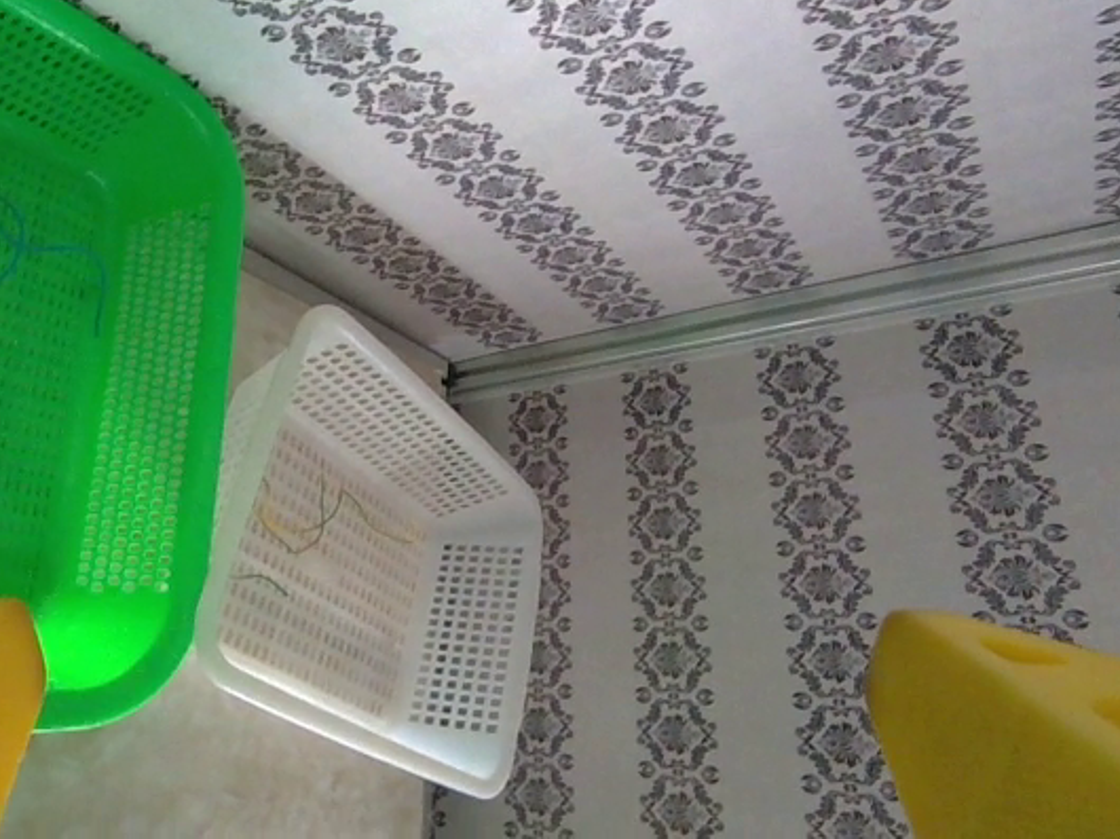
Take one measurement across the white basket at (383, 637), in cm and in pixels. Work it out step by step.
True size ≈ 26.7 cm
Edge pixels: (348, 744), (404, 366)
Size in the image = √((404 − 348)² + (744 − 366)²) = 382 px
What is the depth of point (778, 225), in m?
0.654
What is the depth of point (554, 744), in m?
0.758
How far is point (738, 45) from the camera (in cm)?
48.1
